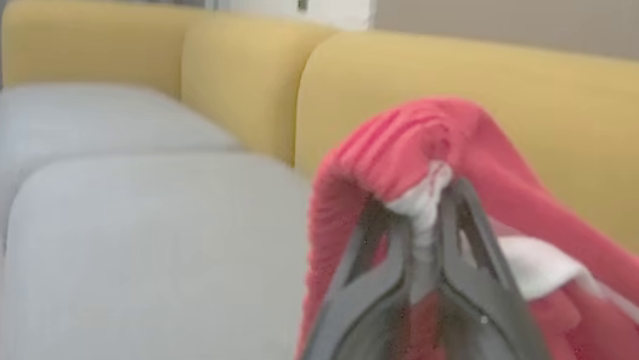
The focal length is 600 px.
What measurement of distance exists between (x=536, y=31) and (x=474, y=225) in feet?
4.008

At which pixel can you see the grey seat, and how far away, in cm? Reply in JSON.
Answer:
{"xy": [151, 265], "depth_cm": 82.0}

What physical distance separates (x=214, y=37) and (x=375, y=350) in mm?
2170

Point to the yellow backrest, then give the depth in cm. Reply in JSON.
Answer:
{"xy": [612, 130], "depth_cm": 68.0}

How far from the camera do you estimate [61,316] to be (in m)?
0.735

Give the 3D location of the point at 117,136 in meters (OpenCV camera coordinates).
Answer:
(-0.494, -0.110, 1.571)

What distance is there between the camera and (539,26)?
1180mm

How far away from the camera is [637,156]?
643 millimetres

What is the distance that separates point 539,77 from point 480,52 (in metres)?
0.203

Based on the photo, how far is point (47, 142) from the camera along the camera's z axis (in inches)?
59.92

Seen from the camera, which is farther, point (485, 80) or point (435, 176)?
point (485, 80)

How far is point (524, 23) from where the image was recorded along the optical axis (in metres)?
1.220

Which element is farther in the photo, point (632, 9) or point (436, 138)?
point (632, 9)

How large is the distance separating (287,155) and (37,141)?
0.601 meters

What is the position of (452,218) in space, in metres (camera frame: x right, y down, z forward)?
(0.021, 0.006, 0.090)

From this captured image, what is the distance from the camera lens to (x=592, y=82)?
0.749 m

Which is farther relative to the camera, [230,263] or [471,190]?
[230,263]

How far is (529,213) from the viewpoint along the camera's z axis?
12.1 centimetres

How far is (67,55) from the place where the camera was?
2.521 m
